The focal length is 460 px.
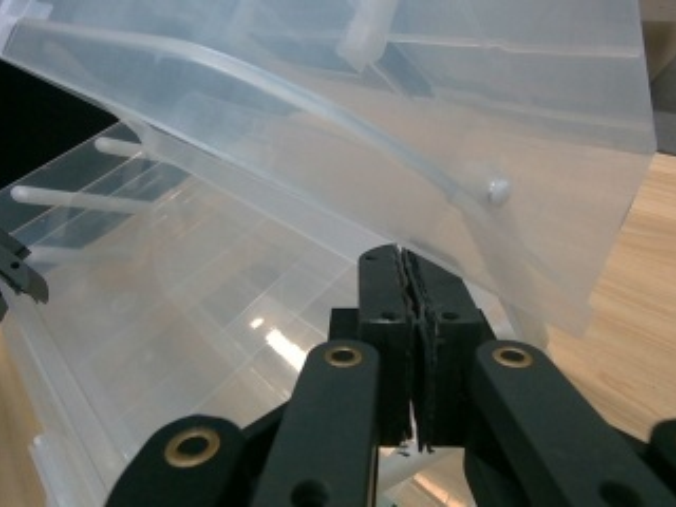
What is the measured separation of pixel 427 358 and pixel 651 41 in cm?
176.2

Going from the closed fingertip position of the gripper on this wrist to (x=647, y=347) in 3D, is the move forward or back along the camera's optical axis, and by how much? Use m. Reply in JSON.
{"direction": "forward", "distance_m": 0.171}

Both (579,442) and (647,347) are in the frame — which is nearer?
(579,442)

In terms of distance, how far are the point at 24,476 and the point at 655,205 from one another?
53.5 centimetres

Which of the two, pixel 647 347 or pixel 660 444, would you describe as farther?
pixel 647 347

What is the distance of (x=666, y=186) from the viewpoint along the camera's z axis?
37.4cm

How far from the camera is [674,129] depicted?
4.277ft

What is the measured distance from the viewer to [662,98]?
142.4cm

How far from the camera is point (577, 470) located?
1.91 inches

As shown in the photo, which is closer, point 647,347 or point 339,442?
point 339,442

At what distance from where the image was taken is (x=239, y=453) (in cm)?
5.7

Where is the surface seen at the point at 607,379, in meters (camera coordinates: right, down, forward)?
(0.169, 0.079, 0.277)

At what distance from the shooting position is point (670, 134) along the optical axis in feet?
4.250

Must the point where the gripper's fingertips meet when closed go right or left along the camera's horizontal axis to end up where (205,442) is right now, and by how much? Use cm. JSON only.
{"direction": "left", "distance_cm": 3.2}

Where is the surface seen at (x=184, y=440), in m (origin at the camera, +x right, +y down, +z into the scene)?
(-0.019, 0.024, 0.059)

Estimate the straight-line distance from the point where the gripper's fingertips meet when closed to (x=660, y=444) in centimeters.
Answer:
6.5

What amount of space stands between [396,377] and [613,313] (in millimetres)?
291

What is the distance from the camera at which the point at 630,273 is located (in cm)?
32.6

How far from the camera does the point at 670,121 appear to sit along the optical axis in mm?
1334

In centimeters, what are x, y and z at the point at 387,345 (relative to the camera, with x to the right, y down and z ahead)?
(0.9, 1.6, 8.1)

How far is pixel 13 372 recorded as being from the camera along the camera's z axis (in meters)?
0.439

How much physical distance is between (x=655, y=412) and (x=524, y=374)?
25.6 centimetres

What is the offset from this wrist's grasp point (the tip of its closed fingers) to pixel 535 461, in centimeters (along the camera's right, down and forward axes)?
(0.8, 1.8, -6.0)

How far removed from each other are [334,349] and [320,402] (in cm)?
1.4

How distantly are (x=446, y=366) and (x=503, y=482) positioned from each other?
0.066 feet
